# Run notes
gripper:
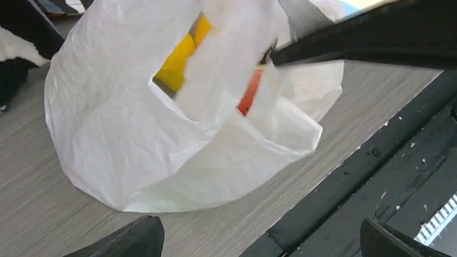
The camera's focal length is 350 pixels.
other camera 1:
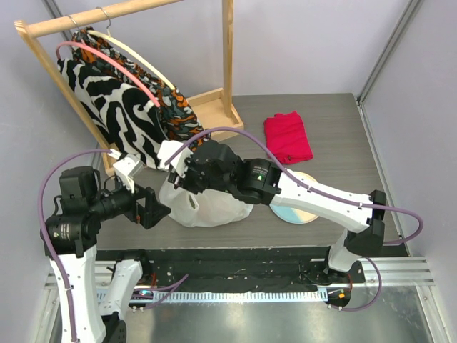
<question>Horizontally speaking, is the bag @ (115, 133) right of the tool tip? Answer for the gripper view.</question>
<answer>No</answer>
